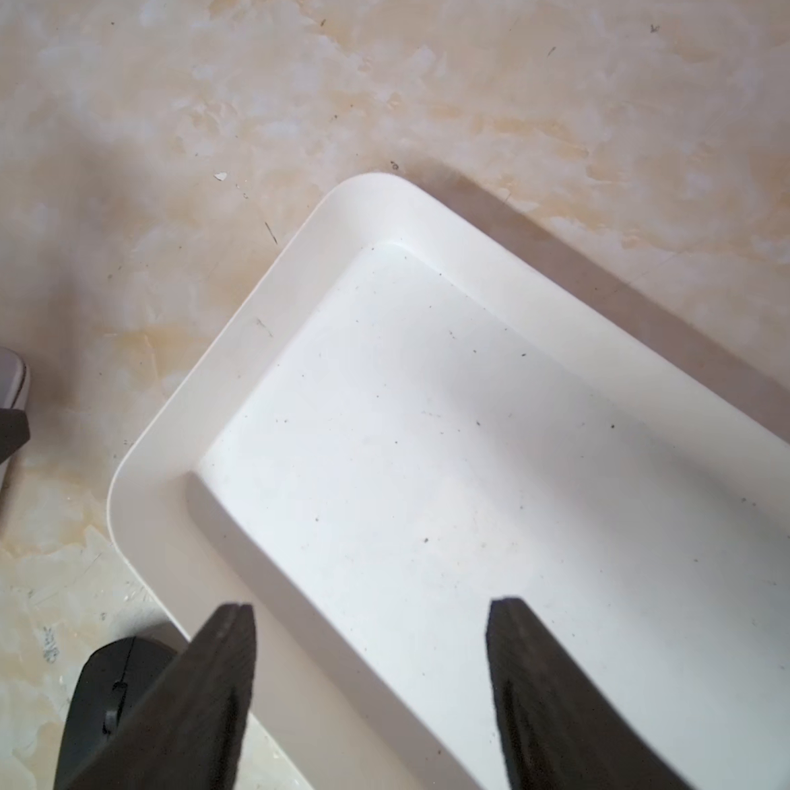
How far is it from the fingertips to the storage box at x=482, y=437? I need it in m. roughly 0.124 m
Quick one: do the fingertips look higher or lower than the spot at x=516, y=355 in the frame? lower
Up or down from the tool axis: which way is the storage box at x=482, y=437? down
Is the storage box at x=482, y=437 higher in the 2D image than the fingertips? yes
